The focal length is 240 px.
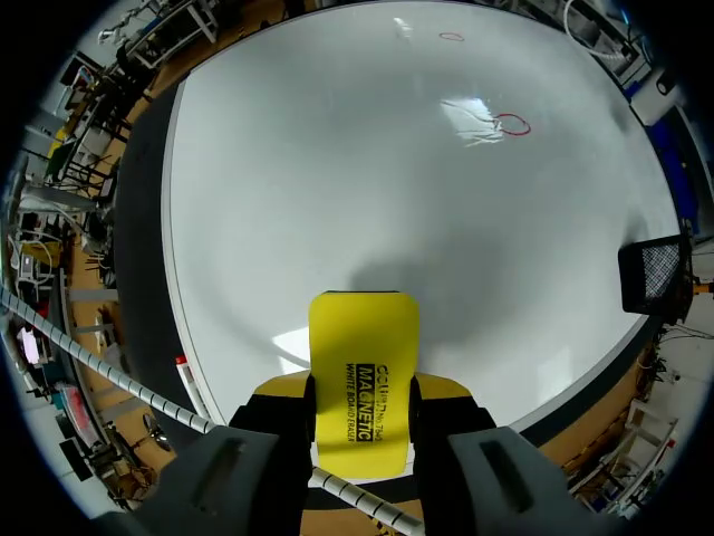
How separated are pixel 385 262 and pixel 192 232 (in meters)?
0.177

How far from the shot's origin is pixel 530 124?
154mm

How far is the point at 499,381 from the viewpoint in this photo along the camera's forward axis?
0.149 meters

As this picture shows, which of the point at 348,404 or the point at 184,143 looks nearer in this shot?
the point at 348,404

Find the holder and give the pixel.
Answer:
[657,274]

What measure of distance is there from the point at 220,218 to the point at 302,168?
8.4 cm

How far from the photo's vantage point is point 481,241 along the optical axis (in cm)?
15.5

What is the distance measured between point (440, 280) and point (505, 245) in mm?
61

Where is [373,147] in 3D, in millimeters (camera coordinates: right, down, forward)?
(8, -97, 165)

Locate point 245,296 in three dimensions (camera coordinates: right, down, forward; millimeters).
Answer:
(-91, 18, 167)

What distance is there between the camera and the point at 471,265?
155mm

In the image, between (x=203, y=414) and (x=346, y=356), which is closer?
(x=346, y=356)

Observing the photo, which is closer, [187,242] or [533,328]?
[533,328]

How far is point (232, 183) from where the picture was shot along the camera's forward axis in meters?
0.173

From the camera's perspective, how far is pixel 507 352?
0.150 metres

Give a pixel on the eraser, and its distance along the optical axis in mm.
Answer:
(363, 357), 91 mm

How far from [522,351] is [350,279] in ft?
0.485

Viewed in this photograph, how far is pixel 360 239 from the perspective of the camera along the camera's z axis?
16.2cm

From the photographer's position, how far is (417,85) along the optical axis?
164 mm
